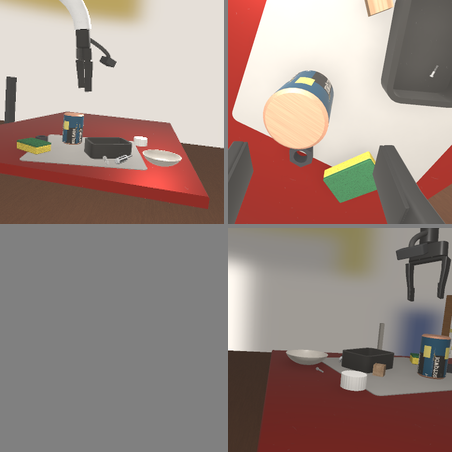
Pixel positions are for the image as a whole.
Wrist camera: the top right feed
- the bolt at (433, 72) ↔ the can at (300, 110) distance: 7.8 inches
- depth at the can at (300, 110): 7.9 inches
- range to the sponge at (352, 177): 13.2 inches
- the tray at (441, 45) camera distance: 10.9 inches
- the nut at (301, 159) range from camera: 13.6 inches
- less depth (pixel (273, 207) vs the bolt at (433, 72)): the bolt at (433, 72)
